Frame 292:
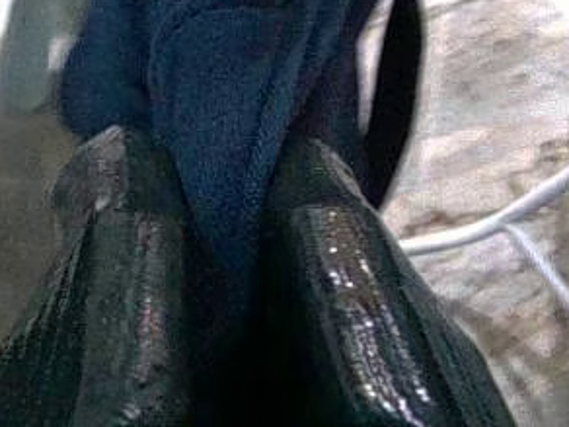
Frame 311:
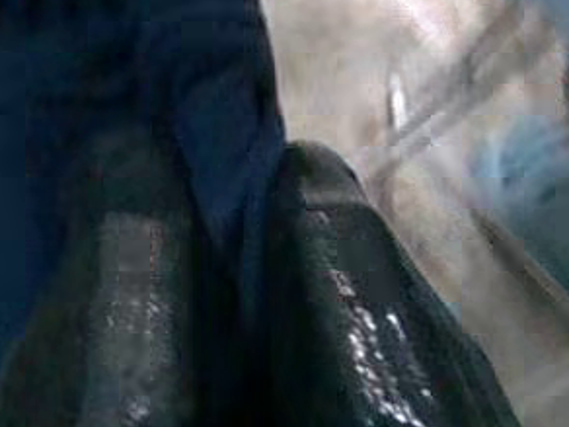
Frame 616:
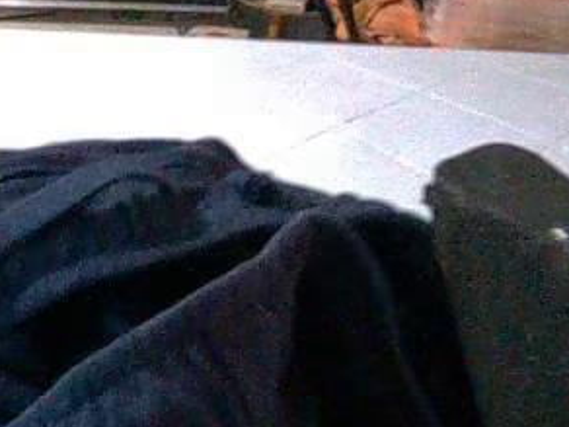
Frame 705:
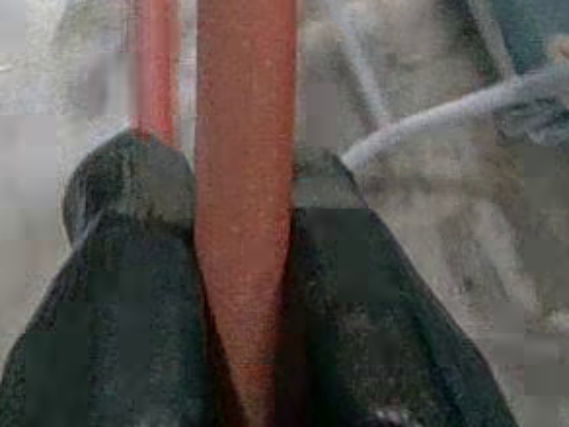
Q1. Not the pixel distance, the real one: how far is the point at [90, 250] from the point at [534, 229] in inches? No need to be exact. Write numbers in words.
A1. forty-seven inches

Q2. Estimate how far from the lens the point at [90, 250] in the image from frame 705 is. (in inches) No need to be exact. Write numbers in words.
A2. three inches

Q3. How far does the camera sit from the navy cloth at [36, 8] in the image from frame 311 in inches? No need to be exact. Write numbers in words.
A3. four inches

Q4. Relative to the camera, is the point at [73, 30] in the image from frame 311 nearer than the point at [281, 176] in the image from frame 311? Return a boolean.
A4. false

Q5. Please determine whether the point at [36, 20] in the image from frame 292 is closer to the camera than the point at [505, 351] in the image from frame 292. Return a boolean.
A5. true

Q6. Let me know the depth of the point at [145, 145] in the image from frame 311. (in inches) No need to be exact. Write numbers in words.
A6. three inches

